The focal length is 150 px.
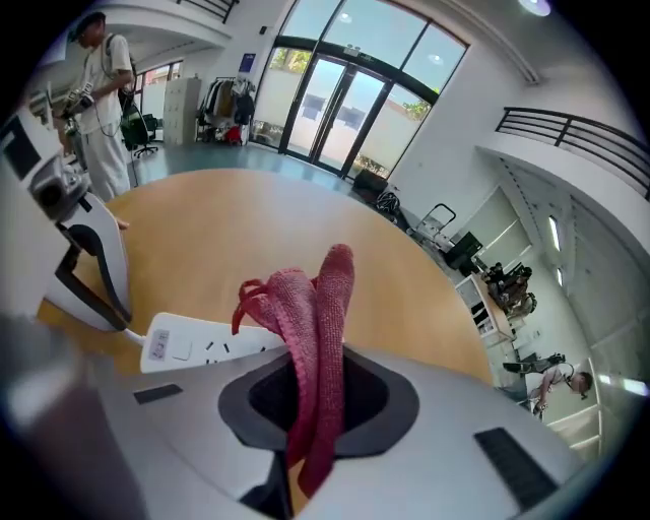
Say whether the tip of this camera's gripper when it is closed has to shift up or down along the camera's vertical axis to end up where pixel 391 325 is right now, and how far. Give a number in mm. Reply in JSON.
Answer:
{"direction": "down", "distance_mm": 43}

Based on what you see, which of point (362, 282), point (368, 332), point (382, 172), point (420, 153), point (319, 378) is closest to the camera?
point (319, 378)

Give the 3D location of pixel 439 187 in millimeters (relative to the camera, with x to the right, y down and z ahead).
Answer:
(2541, -1700, 2639)

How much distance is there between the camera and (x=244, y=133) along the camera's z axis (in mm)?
2525

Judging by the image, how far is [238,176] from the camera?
0.330 meters

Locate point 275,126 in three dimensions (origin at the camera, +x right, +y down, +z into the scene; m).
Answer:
(-1.003, -3.082, 2.641)

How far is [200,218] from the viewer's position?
0.214 metres

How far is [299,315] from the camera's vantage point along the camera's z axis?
0.094m

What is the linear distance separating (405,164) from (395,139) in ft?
1.900

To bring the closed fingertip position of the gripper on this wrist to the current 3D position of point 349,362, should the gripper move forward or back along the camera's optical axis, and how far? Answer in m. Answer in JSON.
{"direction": "back", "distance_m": 0.028}

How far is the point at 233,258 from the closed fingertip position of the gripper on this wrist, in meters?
0.157

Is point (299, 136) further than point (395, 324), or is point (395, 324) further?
point (299, 136)

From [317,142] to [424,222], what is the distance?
2806mm

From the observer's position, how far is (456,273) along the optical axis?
3.154 meters

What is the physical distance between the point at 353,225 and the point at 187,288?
34.3 centimetres

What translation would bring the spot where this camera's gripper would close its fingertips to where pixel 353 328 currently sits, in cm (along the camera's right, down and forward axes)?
(5.1, 3.2, 9.3)

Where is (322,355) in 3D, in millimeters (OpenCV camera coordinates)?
(1, 52, 82)

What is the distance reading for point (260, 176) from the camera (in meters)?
0.363

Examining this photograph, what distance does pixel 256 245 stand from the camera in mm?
223

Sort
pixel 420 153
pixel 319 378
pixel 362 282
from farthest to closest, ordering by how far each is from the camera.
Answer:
pixel 420 153
pixel 362 282
pixel 319 378

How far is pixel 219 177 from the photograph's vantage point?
30.5 cm

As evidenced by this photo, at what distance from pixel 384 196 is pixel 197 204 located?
3301 millimetres

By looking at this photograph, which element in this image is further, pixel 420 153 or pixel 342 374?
pixel 420 153

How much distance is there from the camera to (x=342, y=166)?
314.7 cm

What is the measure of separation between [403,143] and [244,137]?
11.236 ft

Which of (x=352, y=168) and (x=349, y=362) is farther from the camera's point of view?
(x=352, y=168)

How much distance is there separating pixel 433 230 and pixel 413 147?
1.699 meters
